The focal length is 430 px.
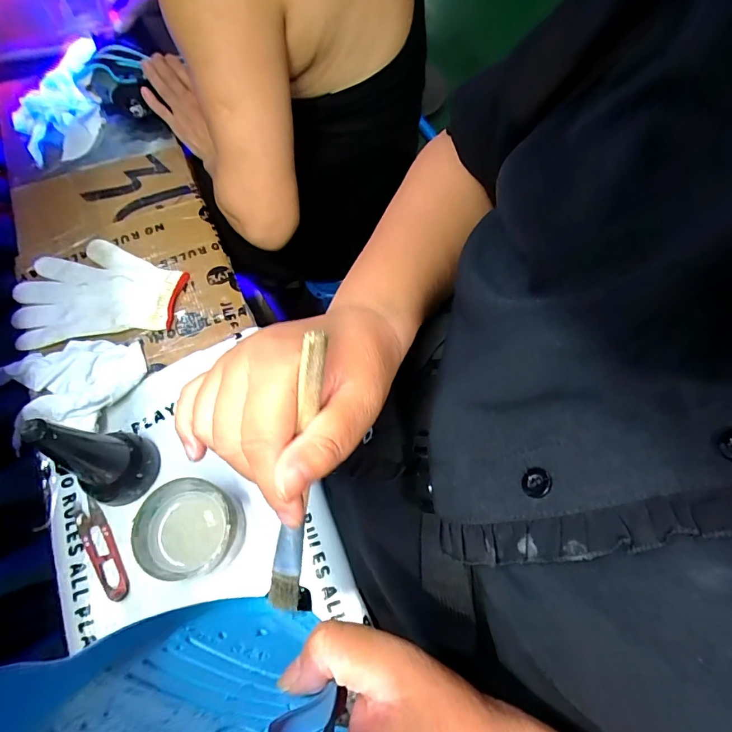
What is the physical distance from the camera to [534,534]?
0.169 meters

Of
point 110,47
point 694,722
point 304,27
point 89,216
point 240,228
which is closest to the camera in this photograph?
point 694,722

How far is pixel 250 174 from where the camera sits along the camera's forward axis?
495 mm

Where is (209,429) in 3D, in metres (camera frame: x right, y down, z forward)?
(-0.076, 0.031, 0.209)

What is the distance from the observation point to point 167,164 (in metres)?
0.638

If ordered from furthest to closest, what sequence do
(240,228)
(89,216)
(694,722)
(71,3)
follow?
1. (71,3)
2. (89,216)
3. (240,228)
4. (694,722)

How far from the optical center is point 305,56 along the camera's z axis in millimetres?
478

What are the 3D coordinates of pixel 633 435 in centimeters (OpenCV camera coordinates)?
(10.5, 2.7, 16.8)

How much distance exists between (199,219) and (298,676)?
56.5 cm

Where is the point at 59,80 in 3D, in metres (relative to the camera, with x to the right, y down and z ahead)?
(-0.468, -0.437, 0.657)

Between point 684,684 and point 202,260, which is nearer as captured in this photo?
point 684,684

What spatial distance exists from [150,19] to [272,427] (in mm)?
897

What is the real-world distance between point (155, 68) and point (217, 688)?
777mm

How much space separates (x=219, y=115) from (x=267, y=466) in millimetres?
435

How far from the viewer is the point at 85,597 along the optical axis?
384 millimetres

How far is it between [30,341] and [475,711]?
0.567 metres

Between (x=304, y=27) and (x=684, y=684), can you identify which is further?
(x=304, y=27)

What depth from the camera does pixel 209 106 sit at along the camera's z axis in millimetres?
450

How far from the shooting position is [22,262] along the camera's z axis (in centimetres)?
55.7

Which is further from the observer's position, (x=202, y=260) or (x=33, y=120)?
(x=33, y=120)

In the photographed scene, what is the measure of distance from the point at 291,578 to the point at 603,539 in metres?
0.151

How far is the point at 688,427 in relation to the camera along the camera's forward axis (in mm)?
160

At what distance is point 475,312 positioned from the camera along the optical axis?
0.656 feet
